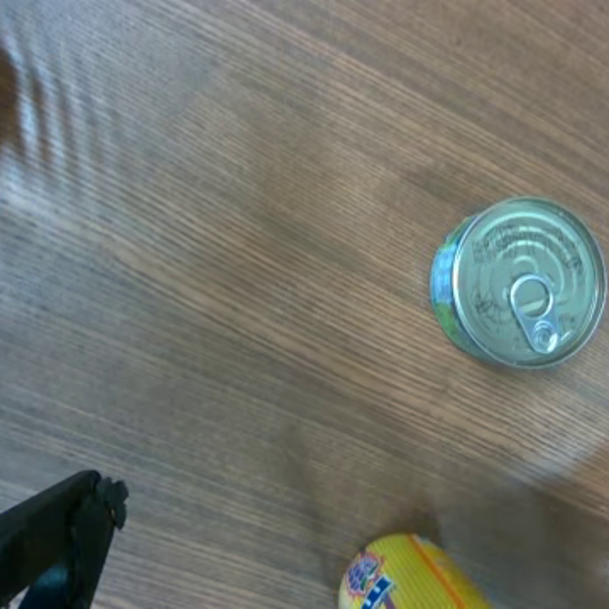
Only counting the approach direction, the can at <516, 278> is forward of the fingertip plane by 15.3cm.
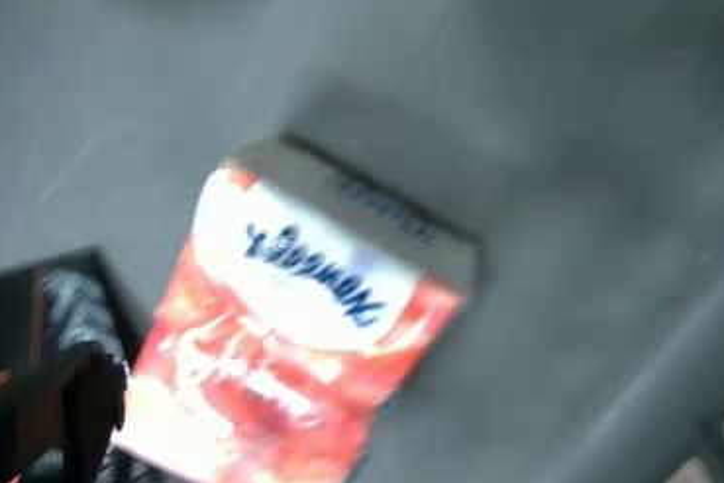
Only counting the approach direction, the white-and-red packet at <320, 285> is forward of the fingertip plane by 3.0cm.
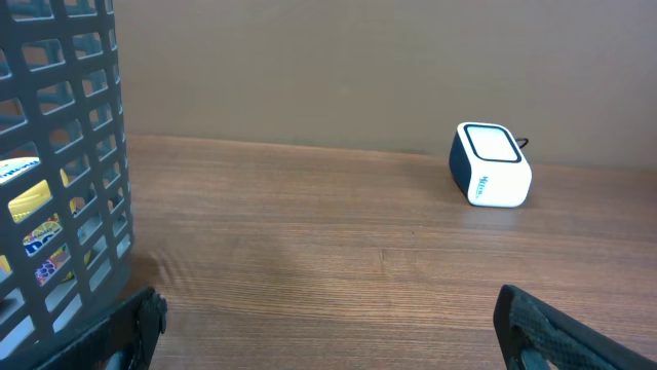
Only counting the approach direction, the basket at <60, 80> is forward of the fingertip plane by 10.6cm.
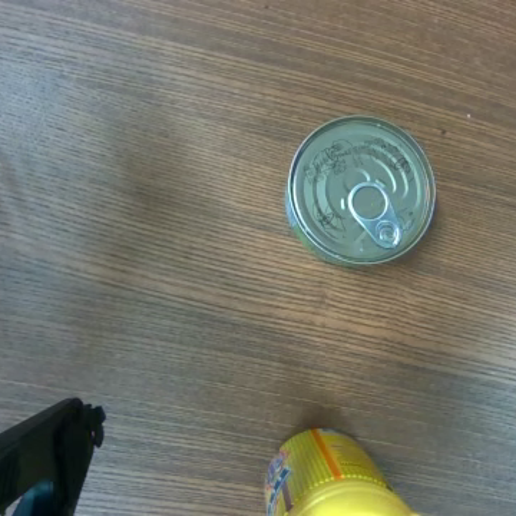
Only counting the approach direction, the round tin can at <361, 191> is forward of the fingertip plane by 15.5cm.
